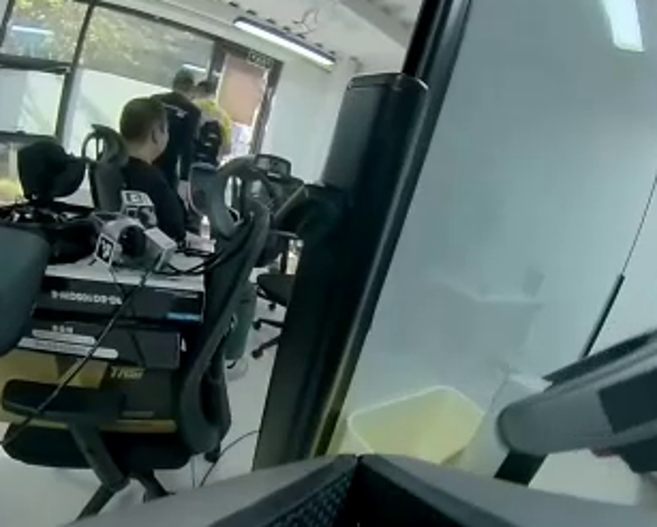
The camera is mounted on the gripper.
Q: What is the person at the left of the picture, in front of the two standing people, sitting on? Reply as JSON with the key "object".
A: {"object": "office chair"}
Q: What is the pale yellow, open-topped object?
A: A bin or tub
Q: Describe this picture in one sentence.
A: A tilted view of an office shows black chairs, stacked boxes, a thick black post and a few people near the windows.
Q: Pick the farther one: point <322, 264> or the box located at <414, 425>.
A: the box located at <414, 425>
